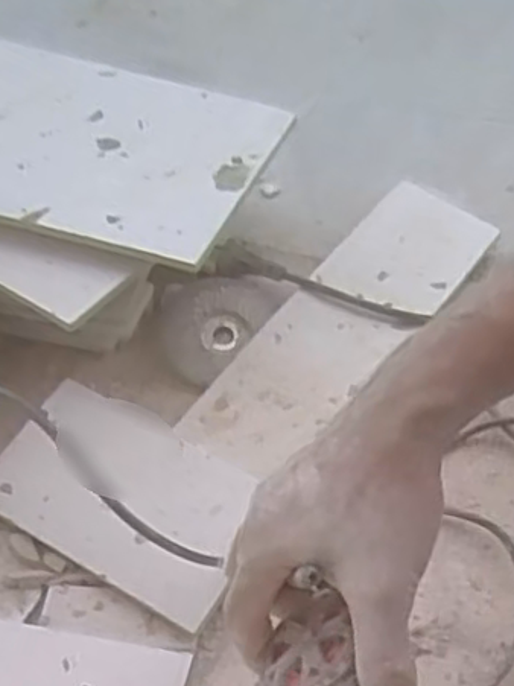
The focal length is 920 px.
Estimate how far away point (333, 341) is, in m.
0.71
